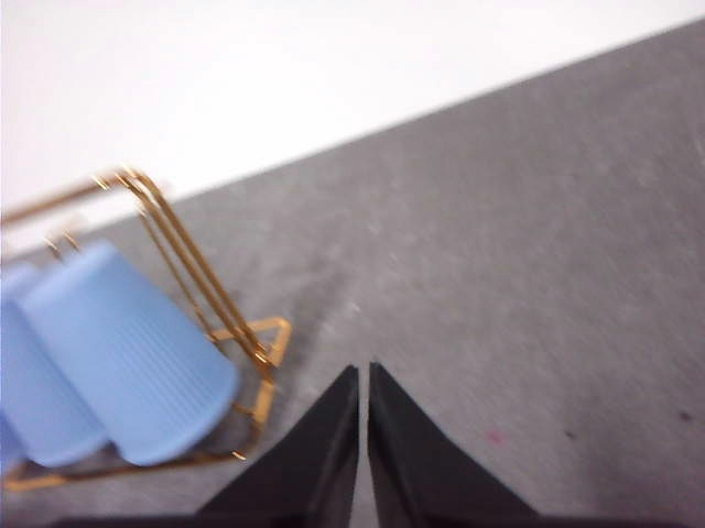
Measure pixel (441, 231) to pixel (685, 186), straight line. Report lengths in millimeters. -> I'd say 183 millimeters.
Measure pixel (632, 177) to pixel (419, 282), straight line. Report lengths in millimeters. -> I'd say 186 millimeters.
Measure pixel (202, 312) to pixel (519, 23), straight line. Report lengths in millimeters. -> I'd say 505 millimeters.
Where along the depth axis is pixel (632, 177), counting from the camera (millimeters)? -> 391 millimeters from the camera.
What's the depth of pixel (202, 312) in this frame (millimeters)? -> 482 millimeters from the camera.
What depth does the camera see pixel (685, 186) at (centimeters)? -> Estimated at 36.0 centimeters.
